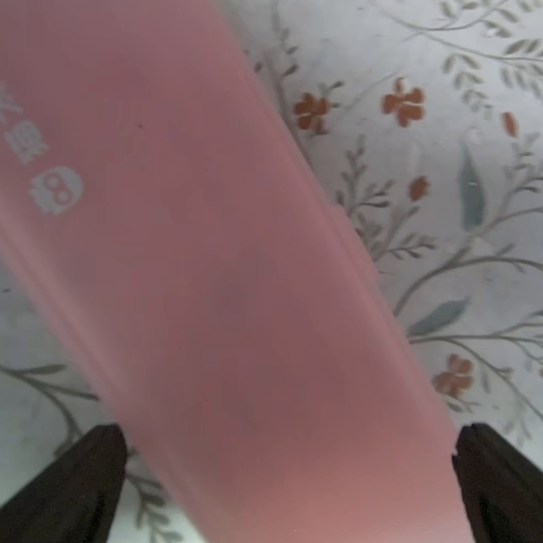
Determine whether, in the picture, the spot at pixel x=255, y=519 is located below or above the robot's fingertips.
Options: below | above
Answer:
below
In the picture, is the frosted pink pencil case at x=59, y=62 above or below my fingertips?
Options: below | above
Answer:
above
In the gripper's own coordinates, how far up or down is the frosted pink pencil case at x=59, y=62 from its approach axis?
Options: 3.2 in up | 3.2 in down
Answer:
3.2 in up
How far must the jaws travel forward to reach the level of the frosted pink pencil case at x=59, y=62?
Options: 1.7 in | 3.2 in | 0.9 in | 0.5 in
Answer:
1.7 in
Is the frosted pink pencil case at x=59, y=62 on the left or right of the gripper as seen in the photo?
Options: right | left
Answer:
left
